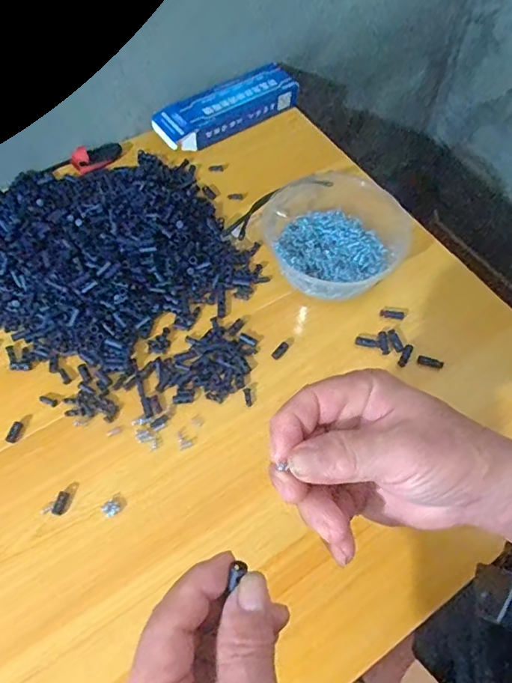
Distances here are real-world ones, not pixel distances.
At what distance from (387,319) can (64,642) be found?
38.7 cm

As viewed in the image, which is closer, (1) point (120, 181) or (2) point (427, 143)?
(1) point (120, 181)

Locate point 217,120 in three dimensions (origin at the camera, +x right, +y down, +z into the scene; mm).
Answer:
(-46, -261, 597)

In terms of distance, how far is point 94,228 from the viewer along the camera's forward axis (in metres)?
0.509

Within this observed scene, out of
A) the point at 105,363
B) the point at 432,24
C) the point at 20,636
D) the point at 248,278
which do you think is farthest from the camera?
the point at 432,24

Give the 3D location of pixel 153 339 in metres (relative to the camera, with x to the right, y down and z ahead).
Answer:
(-0.097, -0.002, 0.482)

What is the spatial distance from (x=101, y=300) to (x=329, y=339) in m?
0.222

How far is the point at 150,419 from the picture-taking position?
0.445 meters

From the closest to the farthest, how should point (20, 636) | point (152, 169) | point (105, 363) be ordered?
point (20, 636), point (105, 363), point (152, 169)

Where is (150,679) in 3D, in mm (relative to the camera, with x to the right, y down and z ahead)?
(-41, 131, 195)

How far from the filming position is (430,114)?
0.882 meters

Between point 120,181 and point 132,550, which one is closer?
point 132,550

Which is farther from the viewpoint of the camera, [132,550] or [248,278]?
[248,278]

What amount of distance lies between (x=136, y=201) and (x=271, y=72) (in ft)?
0.844

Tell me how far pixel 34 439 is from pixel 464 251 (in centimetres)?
65.5

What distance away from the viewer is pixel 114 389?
1.499 ft

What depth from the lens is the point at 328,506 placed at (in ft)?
0.834

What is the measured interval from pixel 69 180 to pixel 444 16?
1.995 feet

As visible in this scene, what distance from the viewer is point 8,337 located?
482 millimetres

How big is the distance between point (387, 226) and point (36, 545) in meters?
0.442

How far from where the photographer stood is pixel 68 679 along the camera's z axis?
1.202ft

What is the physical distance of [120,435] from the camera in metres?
0.439

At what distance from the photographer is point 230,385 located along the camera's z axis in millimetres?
460
